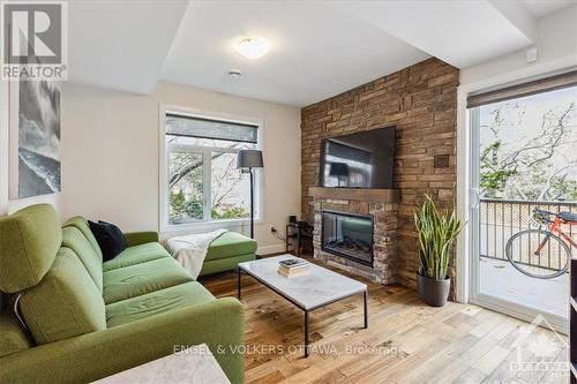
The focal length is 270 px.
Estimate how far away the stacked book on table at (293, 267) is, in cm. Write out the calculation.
Endpoints: (277, 270), (310, 264)
Actual size ≈ 28.3 cm
Apparent size = √((310 - 277)² + (270 - 264)²) = 34 px
Distance from the camera = focal length · actual size / apparent size = 270 · 28.3 / 34 = 224.7 cm
